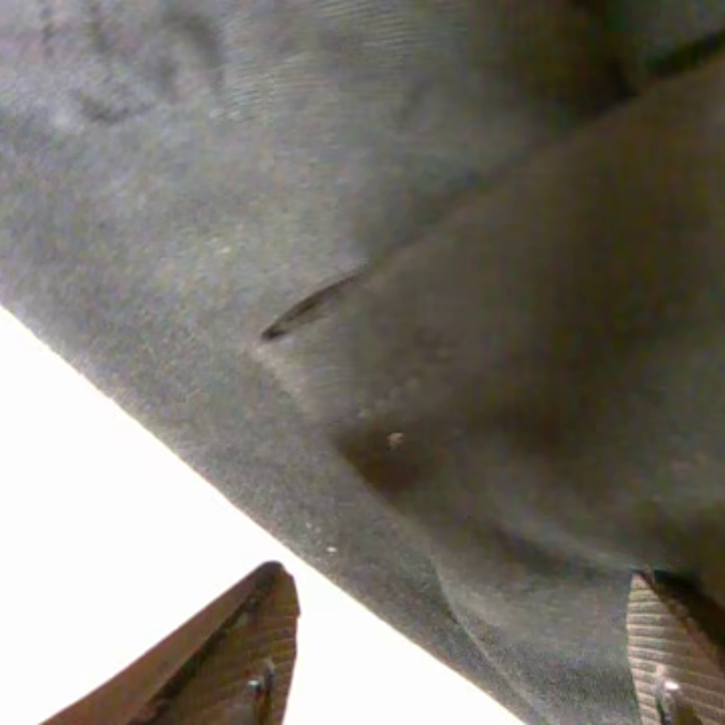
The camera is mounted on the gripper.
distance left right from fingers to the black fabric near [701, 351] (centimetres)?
right 3.6 cm
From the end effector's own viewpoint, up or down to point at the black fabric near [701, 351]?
up
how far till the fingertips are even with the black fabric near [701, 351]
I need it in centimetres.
1.7 cm
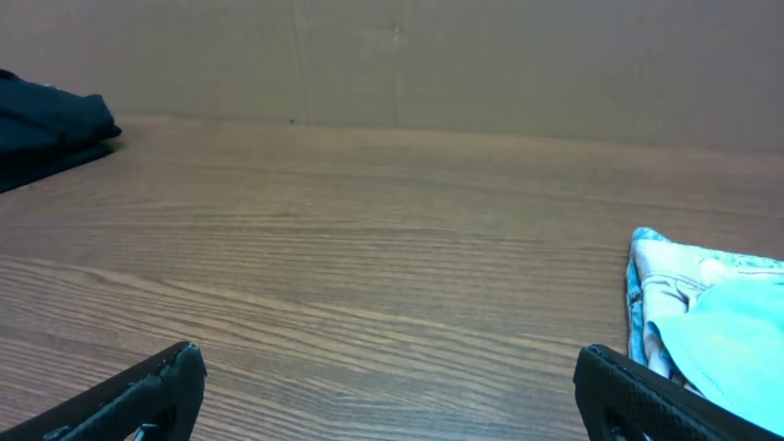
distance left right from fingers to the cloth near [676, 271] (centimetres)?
right 21.8 cm
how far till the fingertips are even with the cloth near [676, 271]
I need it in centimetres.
18.6 cm
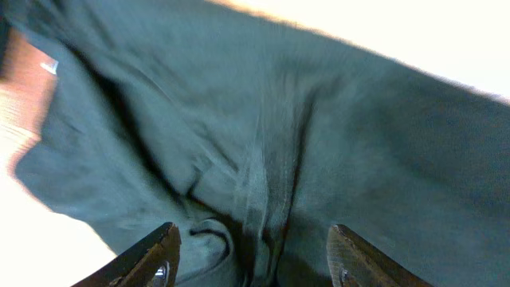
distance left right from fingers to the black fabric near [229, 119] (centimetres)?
left 1.8 cm
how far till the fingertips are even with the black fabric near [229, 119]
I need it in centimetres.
10.7 cm
